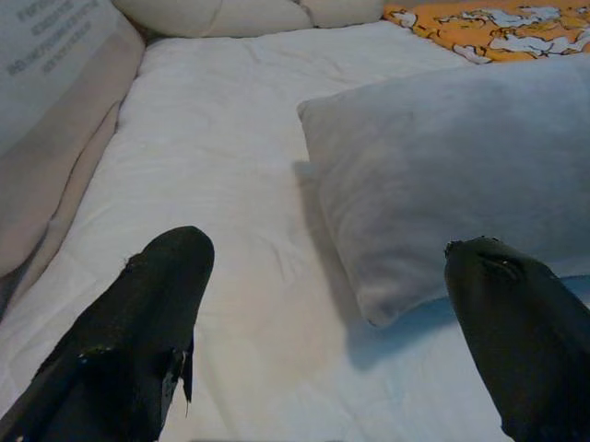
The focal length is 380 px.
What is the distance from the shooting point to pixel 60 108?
1.567 ft

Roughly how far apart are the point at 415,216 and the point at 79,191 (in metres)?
0.373

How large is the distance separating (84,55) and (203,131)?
243 mm

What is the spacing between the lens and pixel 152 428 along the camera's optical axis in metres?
0.069

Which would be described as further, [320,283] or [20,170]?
[20,170]

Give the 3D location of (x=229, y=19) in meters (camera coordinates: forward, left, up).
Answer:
(0.912, 0.162, 0.490)

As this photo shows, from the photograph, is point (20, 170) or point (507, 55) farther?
point (507, 55)

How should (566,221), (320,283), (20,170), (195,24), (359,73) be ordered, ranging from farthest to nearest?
(195,24) → (359,73) → (20,170) → (320,283) → (566,221)

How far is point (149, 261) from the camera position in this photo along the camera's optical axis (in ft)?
0.256

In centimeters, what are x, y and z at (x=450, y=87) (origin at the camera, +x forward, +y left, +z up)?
(27.3, -11.2, 9.8)

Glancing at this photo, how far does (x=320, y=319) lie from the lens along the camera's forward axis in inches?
11.14

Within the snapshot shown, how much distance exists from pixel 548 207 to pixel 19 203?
0.436 m

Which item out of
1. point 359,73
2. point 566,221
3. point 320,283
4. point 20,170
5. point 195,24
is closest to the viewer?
point 566,221

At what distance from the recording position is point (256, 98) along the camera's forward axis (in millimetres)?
629

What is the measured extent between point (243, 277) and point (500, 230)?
19.3cm

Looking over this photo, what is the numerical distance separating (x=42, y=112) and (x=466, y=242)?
0.503 meters

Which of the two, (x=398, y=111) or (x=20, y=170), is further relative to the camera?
(x=20, y=170)

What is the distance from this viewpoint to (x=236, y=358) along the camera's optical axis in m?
0.259

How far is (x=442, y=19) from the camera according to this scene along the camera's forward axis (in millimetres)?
970

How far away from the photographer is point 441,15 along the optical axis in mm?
1002

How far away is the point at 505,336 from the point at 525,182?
0.614 feet

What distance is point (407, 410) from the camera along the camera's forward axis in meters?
0.235

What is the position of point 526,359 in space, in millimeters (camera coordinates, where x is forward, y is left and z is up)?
(70, -43, -25)
